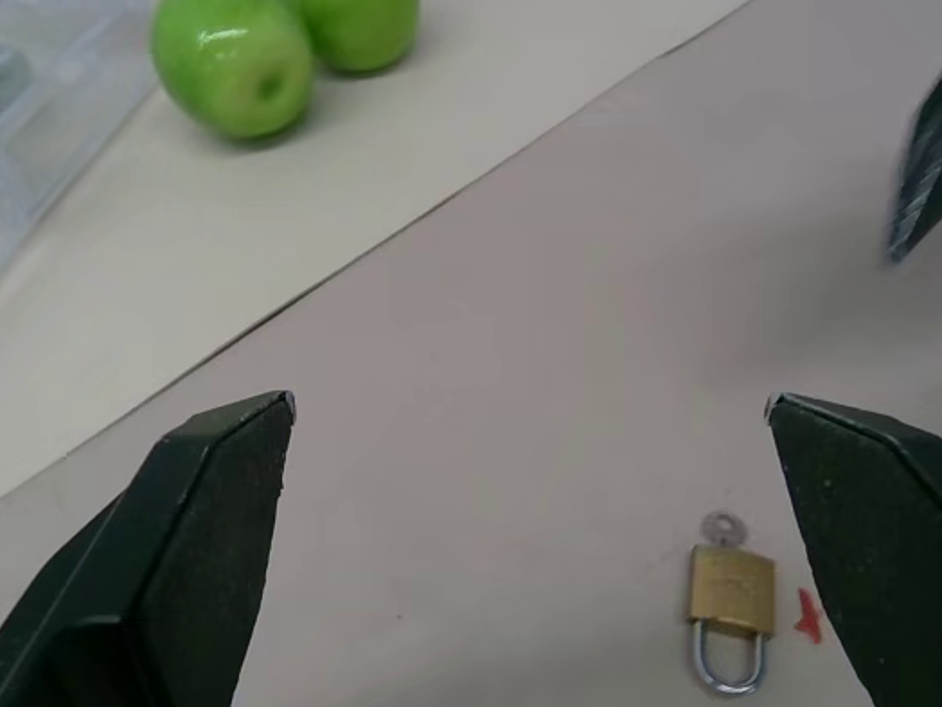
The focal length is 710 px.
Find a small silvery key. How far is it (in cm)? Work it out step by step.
Location: (719, 526)
Edge pixels: (700, 528), (746, 528)
Apparent size = 746 − 700 = 46 px
Real size ≈ 1.3 cm
Depth = focal length × real size ÷ apparent size = 710 × 1.3 ÷ 46 = 20.1 cm
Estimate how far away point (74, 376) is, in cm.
26.1
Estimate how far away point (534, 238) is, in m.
0.288
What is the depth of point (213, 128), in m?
0.334
